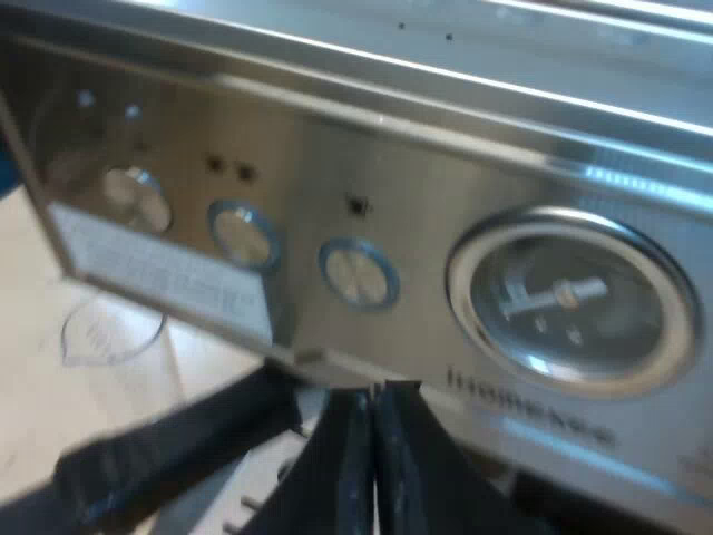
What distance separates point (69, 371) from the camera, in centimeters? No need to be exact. Along the camera's viewing axis, point (69, 371) is 47 centimeters out.
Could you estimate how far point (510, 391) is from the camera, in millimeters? The depth of point (510, 391) is 154 millimeters.
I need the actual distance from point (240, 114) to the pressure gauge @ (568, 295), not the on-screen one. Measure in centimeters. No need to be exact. Point (240, 114) and the pressure gauge @ (568, 295) sit about 7 centimeters from each other.
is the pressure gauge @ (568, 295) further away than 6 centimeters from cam yep
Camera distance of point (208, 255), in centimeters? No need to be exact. The distance between the lens and point (208, 255) is 17 centimeters.
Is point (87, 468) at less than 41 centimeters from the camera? yep
